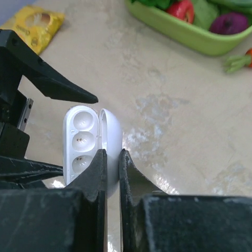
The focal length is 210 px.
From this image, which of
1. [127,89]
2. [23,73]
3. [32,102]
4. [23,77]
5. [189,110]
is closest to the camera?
[23,73]

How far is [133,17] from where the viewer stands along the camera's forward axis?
567mm

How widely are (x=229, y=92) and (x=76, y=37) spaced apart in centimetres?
40.9

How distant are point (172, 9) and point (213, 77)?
0.17m

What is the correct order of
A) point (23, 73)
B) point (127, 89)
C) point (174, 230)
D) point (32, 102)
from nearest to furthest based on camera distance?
point (174, 230), point (23, 73), point (32, 102), point (127, 89)

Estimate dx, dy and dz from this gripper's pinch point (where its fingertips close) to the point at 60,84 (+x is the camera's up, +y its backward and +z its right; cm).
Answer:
(6.7, -8.2, -6.5)

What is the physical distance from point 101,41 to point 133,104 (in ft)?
0.69

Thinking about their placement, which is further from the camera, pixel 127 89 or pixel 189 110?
pixel 127 89

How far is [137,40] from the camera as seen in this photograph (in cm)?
53.3

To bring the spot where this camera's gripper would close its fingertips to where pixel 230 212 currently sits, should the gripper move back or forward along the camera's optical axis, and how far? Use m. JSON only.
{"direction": "back", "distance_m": 0.117}

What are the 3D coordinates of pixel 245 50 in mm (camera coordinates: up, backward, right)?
(175, -489, 277)

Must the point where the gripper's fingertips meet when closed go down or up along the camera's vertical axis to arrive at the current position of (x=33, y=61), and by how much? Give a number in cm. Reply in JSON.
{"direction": "up", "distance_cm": 8.8}

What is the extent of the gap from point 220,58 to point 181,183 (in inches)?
11.95

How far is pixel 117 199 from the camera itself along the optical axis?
383 mm

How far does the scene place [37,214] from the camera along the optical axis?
0.03 meters

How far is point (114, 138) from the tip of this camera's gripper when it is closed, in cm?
1.7

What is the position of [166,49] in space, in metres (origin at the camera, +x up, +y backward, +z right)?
(0.187, -0.512, 0.099)

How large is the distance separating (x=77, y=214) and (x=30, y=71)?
21.1cm

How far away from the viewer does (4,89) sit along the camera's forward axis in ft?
0.66

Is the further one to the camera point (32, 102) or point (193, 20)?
point (193, 20)

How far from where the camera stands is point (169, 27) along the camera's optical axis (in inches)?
18.75

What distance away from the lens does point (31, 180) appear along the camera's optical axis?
222 millimetres

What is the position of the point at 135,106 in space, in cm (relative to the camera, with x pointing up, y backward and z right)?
(4.3, -45.7, 2.1)

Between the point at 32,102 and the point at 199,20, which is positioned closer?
the point at 32,102

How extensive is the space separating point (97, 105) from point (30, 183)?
26.9cm

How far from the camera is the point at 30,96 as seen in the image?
0.49m

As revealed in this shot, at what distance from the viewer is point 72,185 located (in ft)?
0.27
